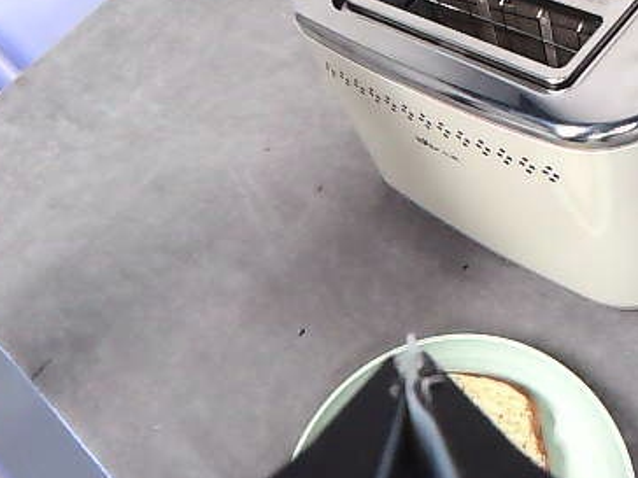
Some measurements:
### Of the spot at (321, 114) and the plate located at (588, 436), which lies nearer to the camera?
The plate located at (588, 436)

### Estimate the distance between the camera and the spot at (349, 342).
54 cm

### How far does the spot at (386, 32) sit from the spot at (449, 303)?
19 cm

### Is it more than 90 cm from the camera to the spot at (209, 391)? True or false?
False

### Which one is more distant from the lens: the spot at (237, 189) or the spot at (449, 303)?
The spot at (237, 189)

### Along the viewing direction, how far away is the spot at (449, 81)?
39 cm

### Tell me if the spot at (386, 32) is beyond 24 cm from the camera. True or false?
True

